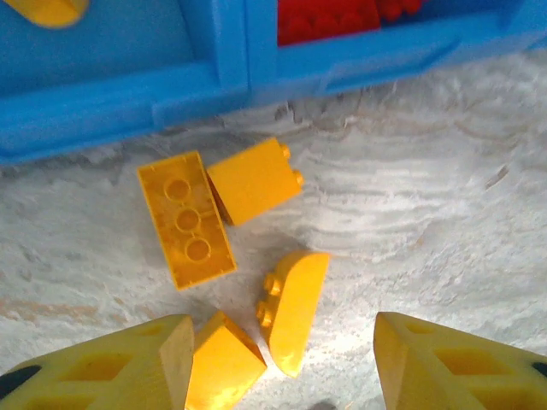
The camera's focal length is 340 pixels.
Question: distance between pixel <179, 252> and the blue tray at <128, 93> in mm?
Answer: The direct distance between pixel <179, 252> and the blue tray at <128, 93> works out to 76 mm.

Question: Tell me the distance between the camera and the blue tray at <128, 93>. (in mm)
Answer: The distance between the lens and the blue tray at <128, 93> is 133 mm.

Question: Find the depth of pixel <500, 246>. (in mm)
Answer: The camera sees pixel <500, 246> at a depth of 231 mm.

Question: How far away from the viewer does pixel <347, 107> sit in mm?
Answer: By my estimate, pixel <347, 107> is 214 mm from the camera.

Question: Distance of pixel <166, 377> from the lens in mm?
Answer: Relative to the camera, pixel <166, 377> sits at a depth of 73 mm.

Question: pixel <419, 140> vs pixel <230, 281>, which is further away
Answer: Of pixel <419, 140> and pixel <230, 281>, the more distant from the viewpoint is pixel <419, 140>.

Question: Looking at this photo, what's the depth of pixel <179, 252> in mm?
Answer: Measured from the camera, pixel <179, 252> is 166 mm away.

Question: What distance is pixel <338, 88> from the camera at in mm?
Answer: The distance between the lens and pixel <338, 88> is 180 mm.

